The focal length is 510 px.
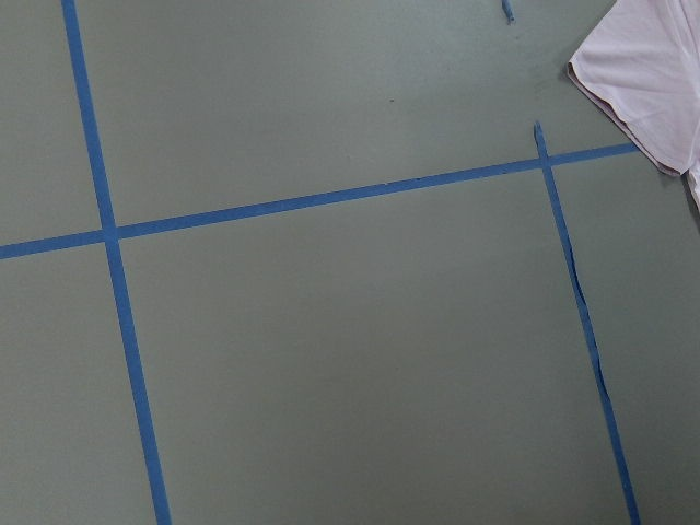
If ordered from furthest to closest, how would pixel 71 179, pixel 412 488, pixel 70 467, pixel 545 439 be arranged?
pixel 545 439, pixel 412 488, pixel 71 179, pixel 70 467

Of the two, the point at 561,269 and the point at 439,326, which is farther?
the point at 561,269

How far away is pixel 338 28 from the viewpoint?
465 mm

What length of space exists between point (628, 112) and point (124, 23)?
49.1 centimetres

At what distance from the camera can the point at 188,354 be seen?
0.401 m

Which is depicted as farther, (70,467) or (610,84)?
(610,84)

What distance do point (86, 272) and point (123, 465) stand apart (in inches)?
5.84

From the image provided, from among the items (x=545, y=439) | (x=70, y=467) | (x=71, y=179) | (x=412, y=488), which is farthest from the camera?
(x=545, y=439)

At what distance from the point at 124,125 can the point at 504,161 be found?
13.39 inches

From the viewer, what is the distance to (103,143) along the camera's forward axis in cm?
40.5

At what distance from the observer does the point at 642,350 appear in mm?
498

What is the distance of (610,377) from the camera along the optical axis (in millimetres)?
486

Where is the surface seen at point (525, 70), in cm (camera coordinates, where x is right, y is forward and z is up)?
(17.4, 50.7, 19.4)

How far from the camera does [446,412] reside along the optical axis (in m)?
0.444

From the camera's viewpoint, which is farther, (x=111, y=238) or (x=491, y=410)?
(x=491, y=410)

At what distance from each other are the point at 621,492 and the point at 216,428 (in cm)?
37.7

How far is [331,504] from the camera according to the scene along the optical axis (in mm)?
412

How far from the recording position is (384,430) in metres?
0.430

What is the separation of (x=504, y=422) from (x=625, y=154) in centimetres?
30.0

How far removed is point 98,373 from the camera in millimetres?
385

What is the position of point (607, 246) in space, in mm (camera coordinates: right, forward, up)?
(254, 504, 19)

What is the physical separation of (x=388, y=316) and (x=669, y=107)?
388mm

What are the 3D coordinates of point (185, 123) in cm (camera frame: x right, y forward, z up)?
(-13.7, 42.2, 11.8)
